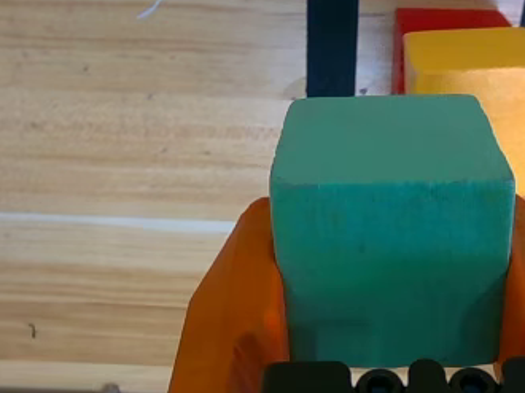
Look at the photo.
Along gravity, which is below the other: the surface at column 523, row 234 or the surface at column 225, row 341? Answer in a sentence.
The surface at column 523, row 234 is lower.
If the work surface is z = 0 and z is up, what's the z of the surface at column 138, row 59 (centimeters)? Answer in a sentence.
It's 0.0 cm up.
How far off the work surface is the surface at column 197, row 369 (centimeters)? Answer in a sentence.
Its height is 17.3 cm.
